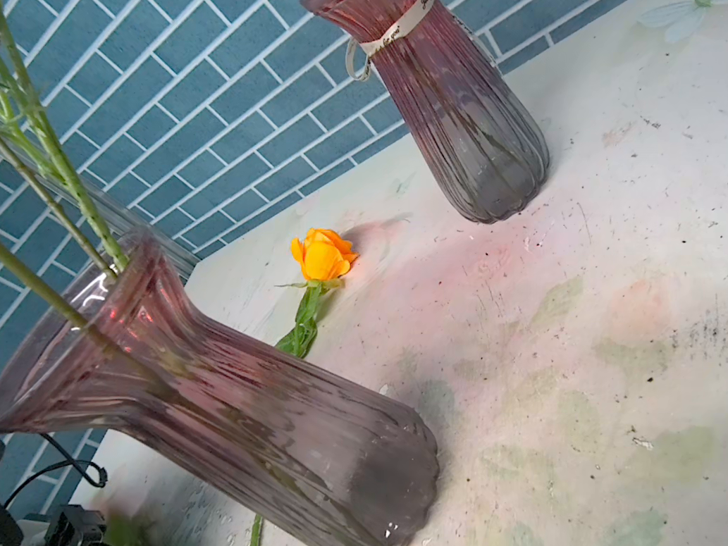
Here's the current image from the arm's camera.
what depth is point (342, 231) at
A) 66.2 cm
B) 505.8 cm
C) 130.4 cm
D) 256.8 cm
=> A) 66.2 cm
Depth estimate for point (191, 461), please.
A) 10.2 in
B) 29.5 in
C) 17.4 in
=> A) 10.2 in
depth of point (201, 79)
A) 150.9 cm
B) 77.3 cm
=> B) 77.3 cm
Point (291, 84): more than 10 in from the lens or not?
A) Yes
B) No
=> A) Yes
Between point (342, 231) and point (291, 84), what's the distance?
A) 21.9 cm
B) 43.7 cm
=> A) 21.9 cm
